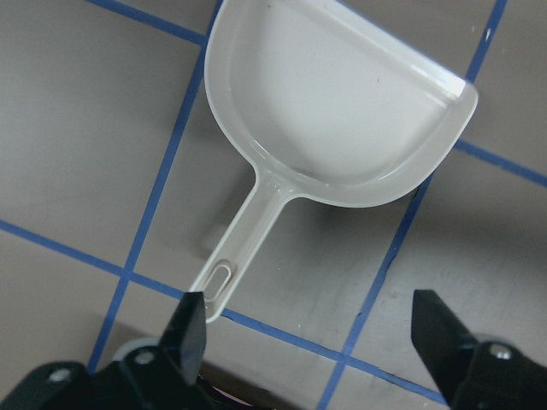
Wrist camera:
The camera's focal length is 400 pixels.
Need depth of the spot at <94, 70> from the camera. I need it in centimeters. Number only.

37.7

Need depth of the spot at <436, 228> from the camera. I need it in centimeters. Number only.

39.2

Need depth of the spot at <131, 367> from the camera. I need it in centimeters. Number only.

9.6

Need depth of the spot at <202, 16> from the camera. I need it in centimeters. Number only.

37.1

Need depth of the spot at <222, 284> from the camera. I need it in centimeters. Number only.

37.0

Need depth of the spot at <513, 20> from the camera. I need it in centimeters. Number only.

36.5

